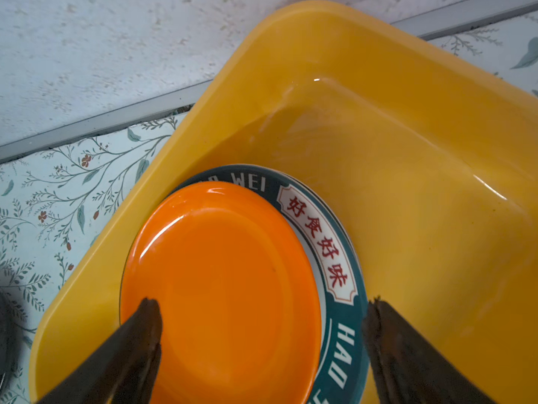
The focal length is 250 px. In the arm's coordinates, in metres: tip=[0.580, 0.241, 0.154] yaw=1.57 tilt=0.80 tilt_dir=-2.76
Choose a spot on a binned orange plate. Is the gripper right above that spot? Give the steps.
Binned orange plate: at (221, 284)
Where the gripper would land: (298, 291)
Error right in the picture ≈ -0.058 m
Error up in the picture ≈ -0.001 m
Picture right, in the arm's axes = (cos(yaw), sin(yaw)) = (cos(1.57), sin(1.57)) = (0.001, 1.000)
Picture up, in the arm's axes = (-sin(yaw), cos(yaw)) = (-1.000, 0.001)
Move = error right × picture right + error up × picture up = -0.058 × (0.001, 1.000) + (-0.001) × (-1.000, 0.001) = (0.001, -0.058) m
Goal = tip + move = (0.580, 0.241) + (0.001, -0.058) = (0.581, 0.183) m
Length of the move = √(0.001² + (-0.058)²) = 0.058 m
Lined up (within 0.02 m)? 0.058 ≥ 0.02, so no
